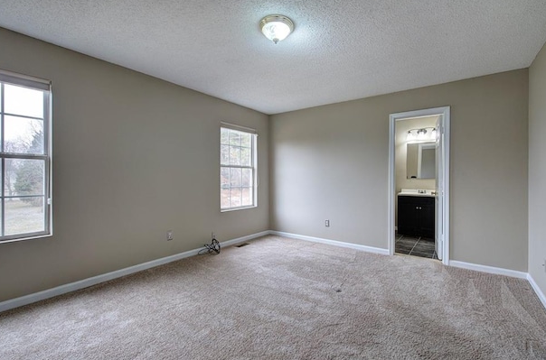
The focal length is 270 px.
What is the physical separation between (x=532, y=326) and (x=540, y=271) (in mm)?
825

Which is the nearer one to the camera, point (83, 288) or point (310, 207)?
point (83, 288)

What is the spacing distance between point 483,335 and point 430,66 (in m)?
2.69

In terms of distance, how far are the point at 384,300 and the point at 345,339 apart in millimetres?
831

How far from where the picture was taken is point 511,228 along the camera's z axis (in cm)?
318

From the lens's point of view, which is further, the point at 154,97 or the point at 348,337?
the point at 154,97

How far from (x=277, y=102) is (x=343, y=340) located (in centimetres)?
365

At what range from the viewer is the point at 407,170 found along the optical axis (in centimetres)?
574

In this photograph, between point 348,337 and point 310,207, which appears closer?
point 348,337

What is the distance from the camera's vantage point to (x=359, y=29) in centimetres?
229

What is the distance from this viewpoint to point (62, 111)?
8.92 feet

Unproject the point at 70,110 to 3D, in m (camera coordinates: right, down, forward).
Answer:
(-2.07, -0.71, 2.77)

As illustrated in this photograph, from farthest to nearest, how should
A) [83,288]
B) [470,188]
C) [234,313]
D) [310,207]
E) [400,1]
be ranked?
[310,207]
[470,188]
[83,288]
[234,313]
[400,1]

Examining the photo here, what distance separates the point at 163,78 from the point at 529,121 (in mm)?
4435

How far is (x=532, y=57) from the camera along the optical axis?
2793 mm

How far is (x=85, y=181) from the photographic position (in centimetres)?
288

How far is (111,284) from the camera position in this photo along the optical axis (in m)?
2.95

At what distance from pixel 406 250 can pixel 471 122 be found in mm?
2126

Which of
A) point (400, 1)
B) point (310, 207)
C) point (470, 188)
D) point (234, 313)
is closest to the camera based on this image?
point (400, 1)

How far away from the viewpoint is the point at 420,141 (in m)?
5.56

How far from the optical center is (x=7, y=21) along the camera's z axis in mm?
2247

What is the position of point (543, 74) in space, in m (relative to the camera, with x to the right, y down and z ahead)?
(2.61, -1.02, 2.56)

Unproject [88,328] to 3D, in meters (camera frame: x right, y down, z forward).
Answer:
(-1.44, 1.16, 2.12)
